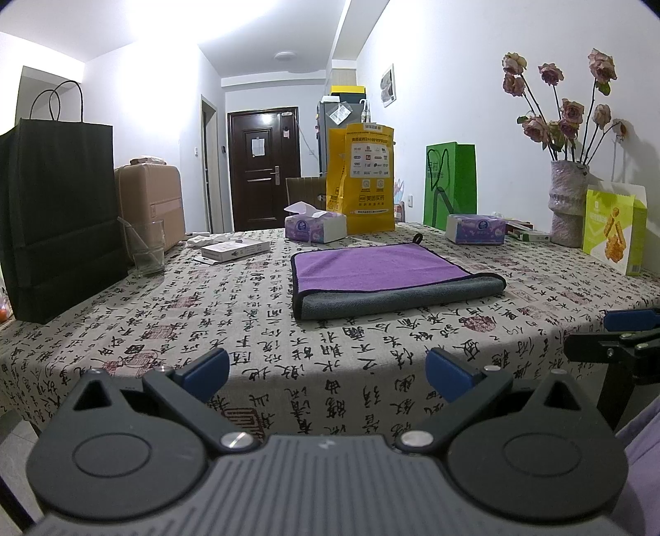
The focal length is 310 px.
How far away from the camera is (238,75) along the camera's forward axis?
12.979 feet

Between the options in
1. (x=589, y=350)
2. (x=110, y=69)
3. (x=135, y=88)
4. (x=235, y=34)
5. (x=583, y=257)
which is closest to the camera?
(x=589, y=350)

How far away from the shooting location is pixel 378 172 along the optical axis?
0.797 meters

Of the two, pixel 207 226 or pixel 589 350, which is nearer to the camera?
pixel 589 350

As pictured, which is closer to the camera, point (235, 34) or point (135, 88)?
point (135, 88)

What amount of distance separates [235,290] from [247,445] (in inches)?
16.44

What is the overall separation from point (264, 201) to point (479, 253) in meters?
4.533

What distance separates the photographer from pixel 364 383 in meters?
0.259

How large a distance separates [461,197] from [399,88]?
1.807 meters

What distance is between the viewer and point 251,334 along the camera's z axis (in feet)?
1.059

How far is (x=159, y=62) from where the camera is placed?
2.307 m

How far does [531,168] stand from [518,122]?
359mm

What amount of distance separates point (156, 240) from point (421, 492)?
64.5 cm

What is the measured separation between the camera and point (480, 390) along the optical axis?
3.01 inches

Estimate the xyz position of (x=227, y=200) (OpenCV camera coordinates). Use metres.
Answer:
(-1.612, -1.183, 4.602)

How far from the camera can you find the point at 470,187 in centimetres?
82.0

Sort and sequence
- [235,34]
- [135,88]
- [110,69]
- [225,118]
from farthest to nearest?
[225,118]
[235,34]
[135,88]
[110,69]

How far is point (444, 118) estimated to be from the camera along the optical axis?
153.5 centimetres

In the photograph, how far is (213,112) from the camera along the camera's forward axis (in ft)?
12.445

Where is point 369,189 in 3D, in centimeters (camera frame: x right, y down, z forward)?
(10.9, -23.0, 80.8)

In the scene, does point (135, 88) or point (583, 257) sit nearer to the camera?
point (583, 257)

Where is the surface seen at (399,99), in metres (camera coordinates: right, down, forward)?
(0.570, -1.428, 2.169)

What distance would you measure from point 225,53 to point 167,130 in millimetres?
1572
